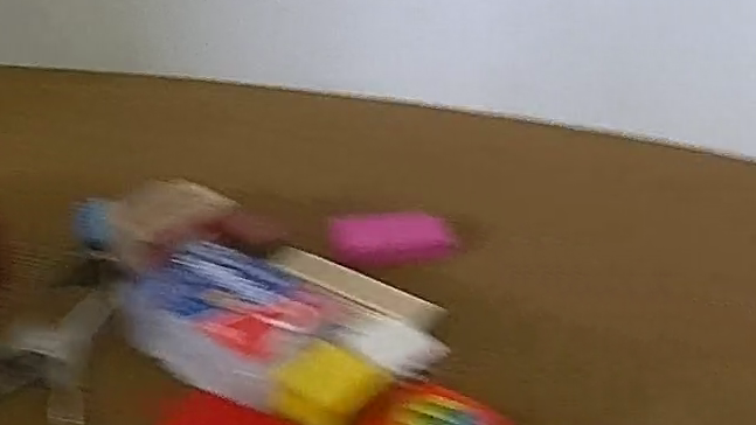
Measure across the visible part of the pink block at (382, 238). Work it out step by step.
True size ≈ 6.9 cm
Opposite edges: (329, 241), (455, 235)
Size in pixels = √((455 - 329)² + (241 - 235)²) = 126 px
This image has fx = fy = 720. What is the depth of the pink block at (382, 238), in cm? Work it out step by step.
Distance = focal length · true size / size in pixels = 720 · 6.9 / 126 = 39.4 cm
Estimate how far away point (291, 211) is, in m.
0.444
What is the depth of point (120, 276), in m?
0.340
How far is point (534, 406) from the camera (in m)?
0.300
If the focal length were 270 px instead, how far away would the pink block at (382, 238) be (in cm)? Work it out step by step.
Distance = focal length · true size / size in pixels = 270 · 6.9 / 126 = 14.8 cm
